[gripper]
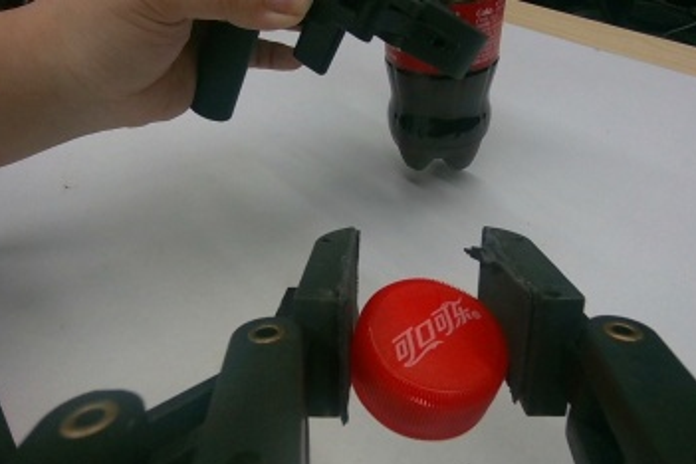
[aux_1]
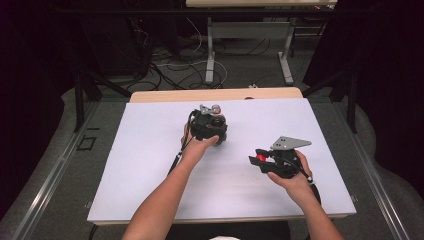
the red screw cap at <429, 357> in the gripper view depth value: 7.9 cm
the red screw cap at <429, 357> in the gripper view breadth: 2.8 cm
